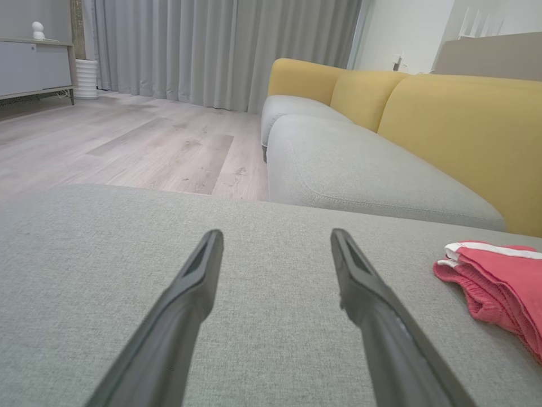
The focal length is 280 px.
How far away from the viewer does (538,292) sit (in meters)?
0.22

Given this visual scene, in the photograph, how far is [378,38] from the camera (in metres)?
2.58

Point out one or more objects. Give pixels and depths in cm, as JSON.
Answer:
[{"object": "wood floor", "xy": [83, 146], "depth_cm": 158.4}, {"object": "big sofa", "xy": [506, 146], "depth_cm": 75.8}, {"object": "white ribbed cylinder", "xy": [85, 79], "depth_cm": 265.7}, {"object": "small white figurine", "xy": [38, 29], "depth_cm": 219.2}]

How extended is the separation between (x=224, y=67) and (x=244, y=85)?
0.997 feet

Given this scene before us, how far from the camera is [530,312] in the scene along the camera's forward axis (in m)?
0.21

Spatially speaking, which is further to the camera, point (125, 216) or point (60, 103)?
point (60, 103)

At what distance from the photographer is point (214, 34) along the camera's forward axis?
3.21 metres

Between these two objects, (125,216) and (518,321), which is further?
(125,216)

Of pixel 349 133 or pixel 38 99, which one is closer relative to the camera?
pixel 349 133

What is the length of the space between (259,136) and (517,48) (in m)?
1.76

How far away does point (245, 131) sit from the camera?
2.54m

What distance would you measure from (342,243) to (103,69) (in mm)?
4139

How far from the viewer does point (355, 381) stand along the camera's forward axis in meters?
0.18

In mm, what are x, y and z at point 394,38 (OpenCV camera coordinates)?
(1007, -1346, 2254)

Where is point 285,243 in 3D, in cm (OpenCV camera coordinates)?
(1.7, 4.7, 32.1)

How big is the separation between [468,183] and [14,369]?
108.2cm

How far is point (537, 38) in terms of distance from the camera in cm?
102.4

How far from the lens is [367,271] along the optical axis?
0.273 feet
